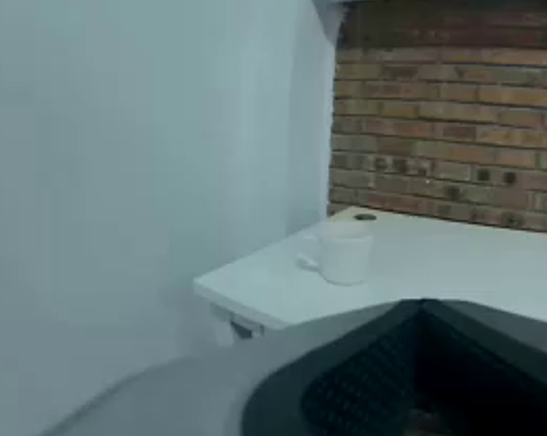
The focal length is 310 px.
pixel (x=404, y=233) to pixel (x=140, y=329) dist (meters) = 0.697
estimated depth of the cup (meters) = 0.520
